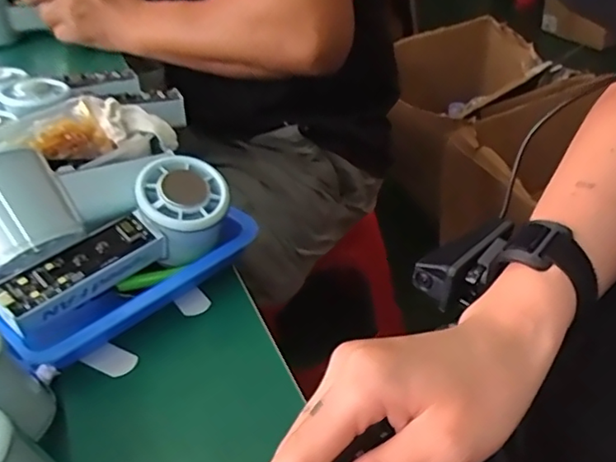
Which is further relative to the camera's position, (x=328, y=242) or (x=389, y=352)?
(x=328, y=242)

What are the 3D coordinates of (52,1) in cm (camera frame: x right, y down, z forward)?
(-30.7, -27.3, 80.0)

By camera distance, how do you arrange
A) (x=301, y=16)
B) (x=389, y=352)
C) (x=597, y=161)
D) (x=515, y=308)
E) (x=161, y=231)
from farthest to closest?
(x=301, y=16) → (x=161, y=231) → (x=597, y=161) → (x=515, y=308) → (x=389, y=352)

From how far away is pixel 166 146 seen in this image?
462 millimetres

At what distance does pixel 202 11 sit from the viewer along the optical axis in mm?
699

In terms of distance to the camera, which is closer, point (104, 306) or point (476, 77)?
point (104, 306)

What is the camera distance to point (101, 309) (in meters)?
0.396

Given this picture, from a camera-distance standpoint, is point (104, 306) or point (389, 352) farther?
point (104, 306)

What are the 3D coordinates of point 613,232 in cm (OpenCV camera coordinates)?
(17.3, 0.0, 30.7)

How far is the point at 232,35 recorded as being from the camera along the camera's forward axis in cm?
65.5

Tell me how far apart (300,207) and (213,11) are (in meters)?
0.257

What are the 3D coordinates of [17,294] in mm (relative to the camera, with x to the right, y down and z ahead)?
(-161, 38, 343)

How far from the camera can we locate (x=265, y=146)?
831mm

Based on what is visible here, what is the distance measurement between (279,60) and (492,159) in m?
0.630

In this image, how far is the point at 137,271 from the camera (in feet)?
1.301

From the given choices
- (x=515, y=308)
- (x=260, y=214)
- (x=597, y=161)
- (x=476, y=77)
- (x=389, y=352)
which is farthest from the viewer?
(x=476, y=77)

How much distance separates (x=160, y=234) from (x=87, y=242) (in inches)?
1.67

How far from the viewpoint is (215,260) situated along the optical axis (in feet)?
1.301

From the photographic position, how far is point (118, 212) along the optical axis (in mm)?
408

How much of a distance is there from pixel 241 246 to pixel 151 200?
63 millimetres

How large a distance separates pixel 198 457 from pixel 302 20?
45.6cm

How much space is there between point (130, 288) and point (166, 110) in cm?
25.7

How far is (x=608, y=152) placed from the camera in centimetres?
32.6
